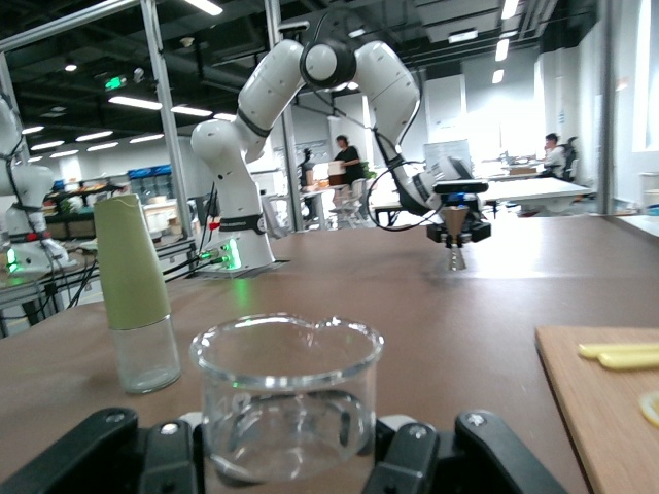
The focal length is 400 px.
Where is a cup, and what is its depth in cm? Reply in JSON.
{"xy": [289, 381], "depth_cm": 11.4}
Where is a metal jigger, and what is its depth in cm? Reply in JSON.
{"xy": [454, 215], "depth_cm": 83.5}
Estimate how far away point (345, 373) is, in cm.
11.8
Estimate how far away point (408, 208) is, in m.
0.94
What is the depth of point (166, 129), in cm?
189.5
